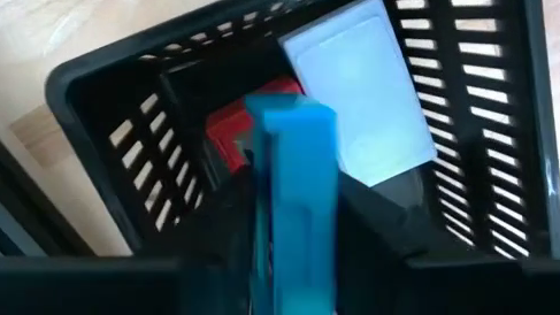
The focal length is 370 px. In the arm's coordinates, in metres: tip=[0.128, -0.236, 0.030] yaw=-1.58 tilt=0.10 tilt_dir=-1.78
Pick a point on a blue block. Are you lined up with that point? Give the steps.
Blue block: at (292, 148)
Spot straight below the gripper: (283, 176)
Gap right in the picture ≈ -0.004 m
Gap up in the picture ≈ 0.022 m
Picture right, in the arm's axes = (cos(yaw), sin(yaw)) = (cos(-1.58), sin(-1.58)) = (-0.009, -1.000)
Picture up, in the arm's axes = (-sin(yaw), cos(yaw)) = (1.000, -0.009)
Move = gap right * picture right + gap up * picture up = -0.004 * (-0.009, -1.000) + 0.022 * (1.000, -0.009) = (0.022, 0.004) m
New position = tip + move = (0.128, -0.236) + (0.022, 0.004) = (0.150, -0.232) m
Distance to move = sqrt(0.022^2 + 0.004^2) = 0.022 m
Lined up (within 0.02 m)? 0.022 >= 0.02, so no
